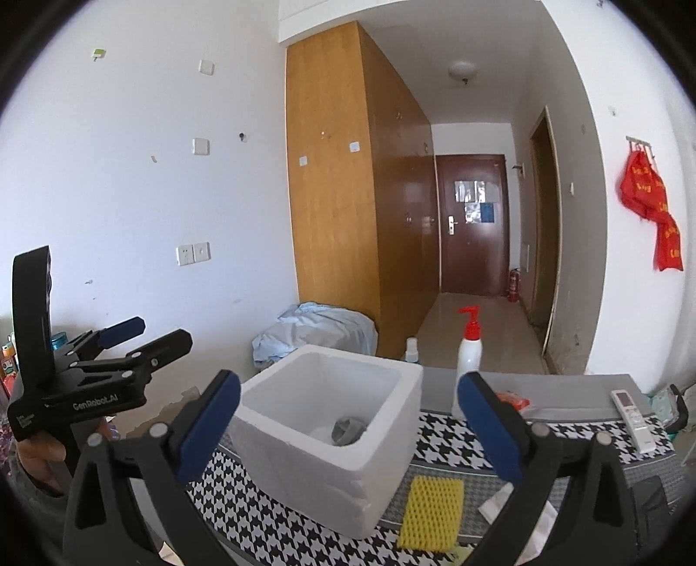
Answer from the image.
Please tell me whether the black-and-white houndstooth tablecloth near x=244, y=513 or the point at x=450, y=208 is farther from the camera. the point at x=450, y=208
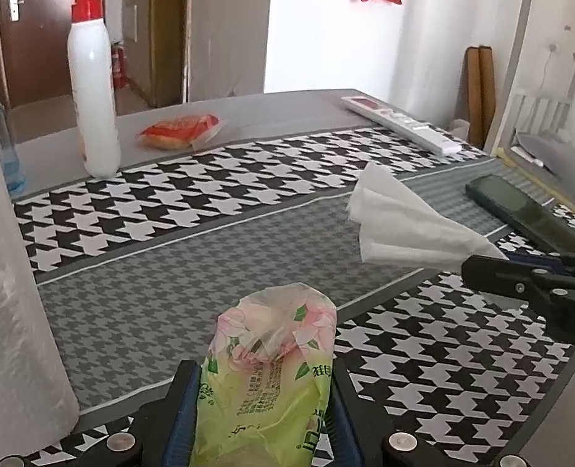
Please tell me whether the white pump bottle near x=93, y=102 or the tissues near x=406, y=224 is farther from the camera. the white pump bottle
